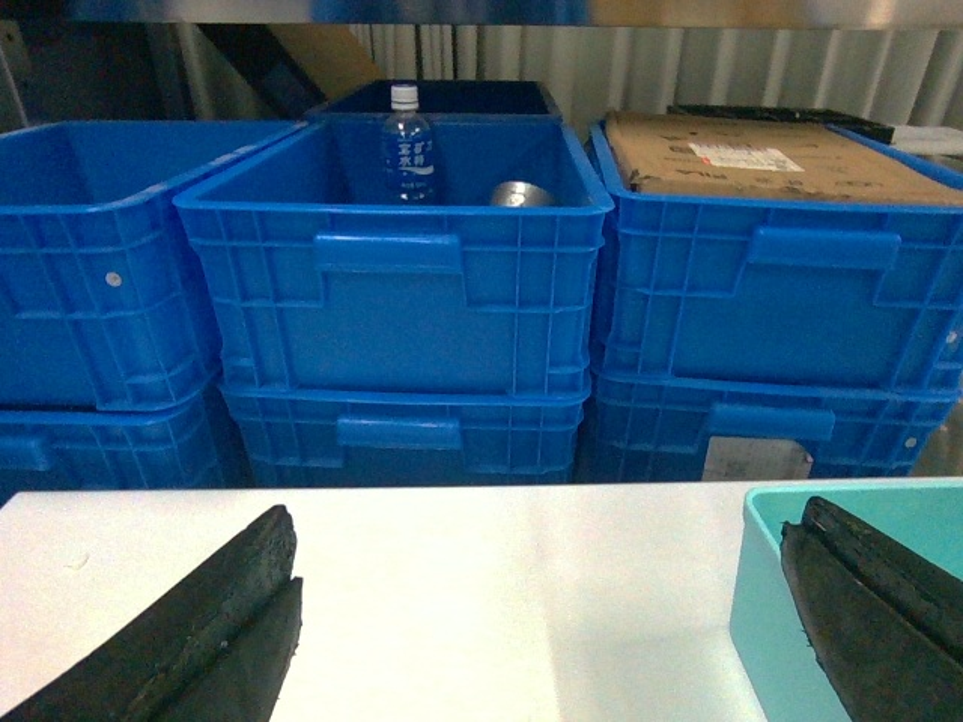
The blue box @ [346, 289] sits 15.2 inches from the gripper's fingertips.
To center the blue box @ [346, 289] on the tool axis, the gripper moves 4.6 inches left and 4.2 inches down.
